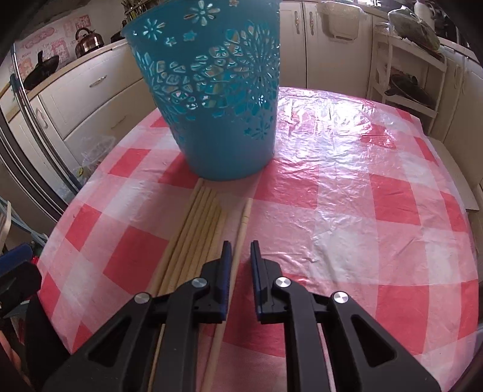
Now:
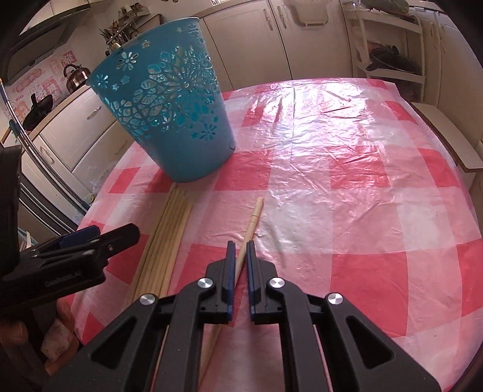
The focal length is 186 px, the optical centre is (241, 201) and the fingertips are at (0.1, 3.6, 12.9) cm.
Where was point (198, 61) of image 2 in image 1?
[275, 48]
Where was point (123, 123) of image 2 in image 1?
[158, 94]
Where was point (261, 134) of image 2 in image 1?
[302, 144]
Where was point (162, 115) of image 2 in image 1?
[221, 96]
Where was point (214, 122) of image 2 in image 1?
[269, 121]
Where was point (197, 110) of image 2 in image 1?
[260, 103]
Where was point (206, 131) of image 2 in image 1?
[260, 129]
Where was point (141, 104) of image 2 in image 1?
[198, 75]
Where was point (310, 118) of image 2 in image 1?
[350, 138]
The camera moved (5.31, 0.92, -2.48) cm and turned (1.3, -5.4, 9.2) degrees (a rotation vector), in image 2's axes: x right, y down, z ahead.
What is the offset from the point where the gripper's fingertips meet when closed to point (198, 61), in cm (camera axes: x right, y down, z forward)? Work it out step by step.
Same point in image 1: (275, 48)
Lens distortion: too large to triangulate
Depth by eye: about 12.3 cm
Right of the camera: about -3.8 cm
Down from the camera: about -12.1 cm
From the fingertips = (right, down, depth) - fingertips = (-3.8, -12.1, 12.3) - (0.1, 3.6, 12.9) = (-3.9, -15.7, -0.6) cm
Between the fingers? no
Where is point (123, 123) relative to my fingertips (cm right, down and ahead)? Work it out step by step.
Same point in image 1: (158, 94)
Lens distortion: too large to triangulate
Depth by eye: about 13.9 cm
Right of the camera: about -11.3 cm
Down from the camera: about -7.5 cm
From the fingertips = (right, down, depth) - fingertips = (-11.3, -7.5, 13.9) - (0.1, 3.6, 12.9) = (-11.4, -11.1, 1.0) cm
Between the fingers? no
